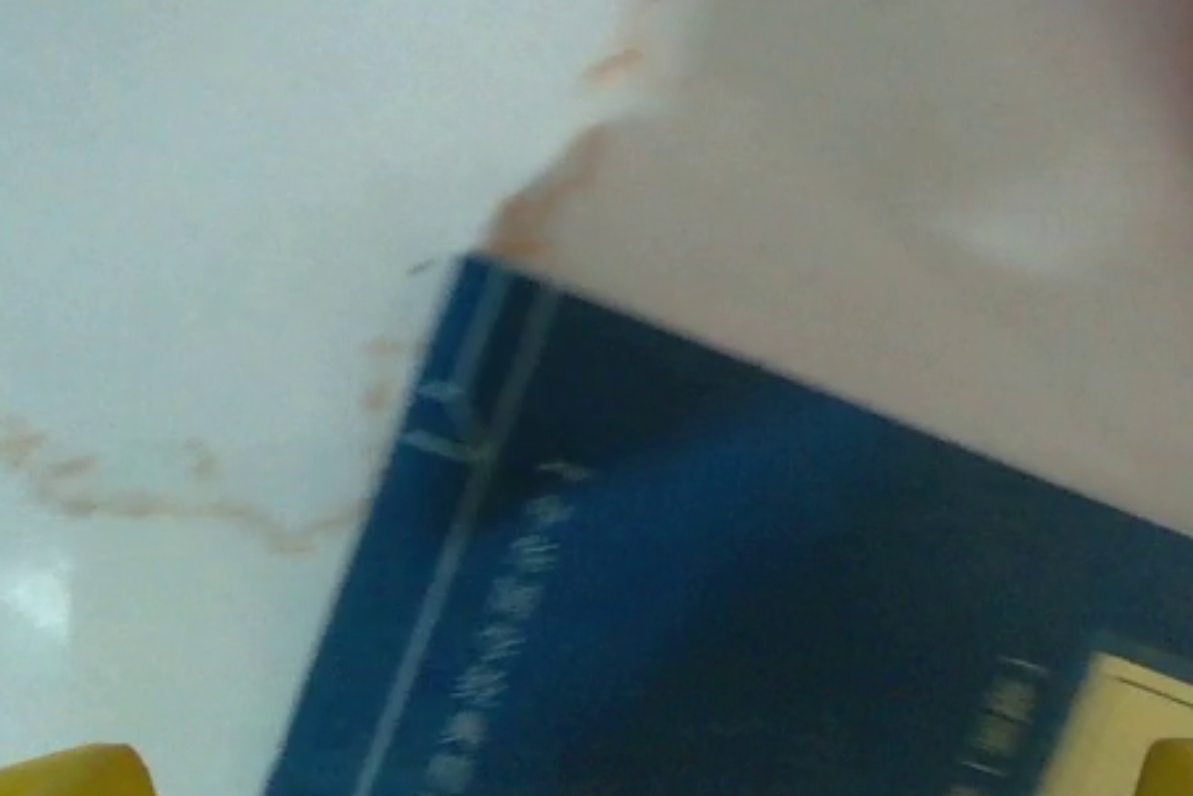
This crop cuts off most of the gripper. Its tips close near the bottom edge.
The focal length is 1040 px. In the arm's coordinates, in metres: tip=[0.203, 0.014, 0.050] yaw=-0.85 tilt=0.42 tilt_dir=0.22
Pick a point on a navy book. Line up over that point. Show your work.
Navy book: at (783, 654)
Where the gripper would land: (597, 689)
Offset right in the picture: about 0.022 m
Offset up in the picture: about 0.002 m
Picture right, in the arm's axes = (cos(yaw), sin(yaw)) = (cos(-0.85), sin(-0.85)) = (0.660, -0.751)
Picture up, in the arm's axes = (-sin(yaw), cos(yaw)) = (0.751, 0.660)
Move = offset right * picture right + offset up * picture up = 0.022 * (0.660, -0.751) + 0.002 * (0.751, 0.660) = (0.016, -0.015) m
New position = tip + move = (0.203, 0.014) + (0.016, -0.015) = (0.219, -0.001) m
Distance to move = sqrt(0.016^2 + (-0.015)^2) = 0.022 m
Lined up already (within 0.02 m)? 0.022 >= 0.02, so no
